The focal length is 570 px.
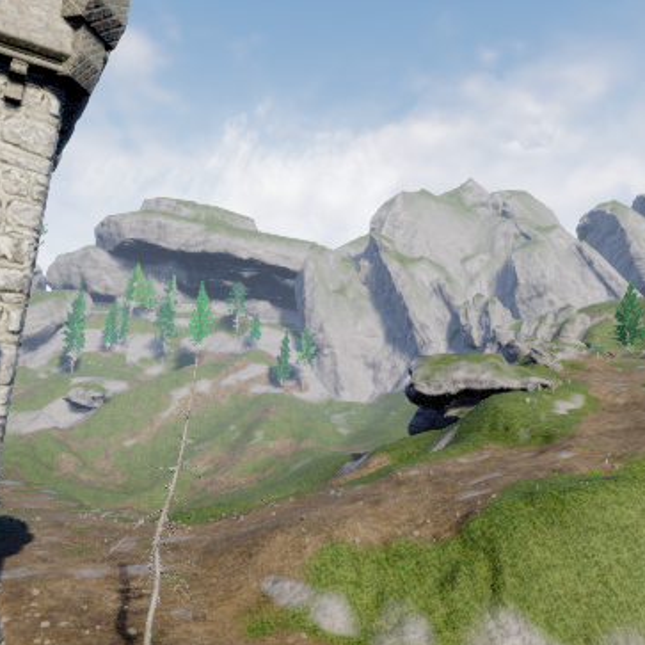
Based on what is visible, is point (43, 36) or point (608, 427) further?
point (608, 427)

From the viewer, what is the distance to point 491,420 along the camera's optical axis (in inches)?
1658

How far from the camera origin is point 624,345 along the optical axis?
7075 cm

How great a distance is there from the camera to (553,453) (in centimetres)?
3362

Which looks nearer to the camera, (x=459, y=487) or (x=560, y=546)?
(x=560, y=546)

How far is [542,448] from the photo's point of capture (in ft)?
118

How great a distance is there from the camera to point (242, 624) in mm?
22183

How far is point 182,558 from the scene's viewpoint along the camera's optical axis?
2745cm

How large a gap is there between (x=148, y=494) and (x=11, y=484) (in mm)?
21558

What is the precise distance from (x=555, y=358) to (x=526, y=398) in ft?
68.6

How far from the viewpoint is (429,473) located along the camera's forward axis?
33.4 m

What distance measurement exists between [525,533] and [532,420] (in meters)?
17.6

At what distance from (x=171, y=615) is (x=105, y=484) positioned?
65.4 metres

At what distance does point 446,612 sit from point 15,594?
1576 centimetres

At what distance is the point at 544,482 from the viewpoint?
27.6 metres

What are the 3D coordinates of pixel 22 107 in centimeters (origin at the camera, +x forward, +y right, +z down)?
(1223, -664, -482)

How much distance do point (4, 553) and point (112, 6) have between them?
2439 centimetres

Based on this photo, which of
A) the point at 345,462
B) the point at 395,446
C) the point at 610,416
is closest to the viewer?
the point at 610,416

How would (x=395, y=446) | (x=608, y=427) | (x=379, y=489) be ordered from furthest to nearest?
1. (x=395, y=446)
2. (x=608, y=427)
3. (x=379, y=489)

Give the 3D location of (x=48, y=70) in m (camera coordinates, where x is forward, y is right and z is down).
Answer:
(12.24, -6.11, -5.70)

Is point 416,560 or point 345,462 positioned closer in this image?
point 416,560

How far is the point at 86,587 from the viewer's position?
2368 centimetres

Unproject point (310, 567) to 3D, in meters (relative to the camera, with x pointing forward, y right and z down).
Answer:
(24.63, -0.44, 9.76)
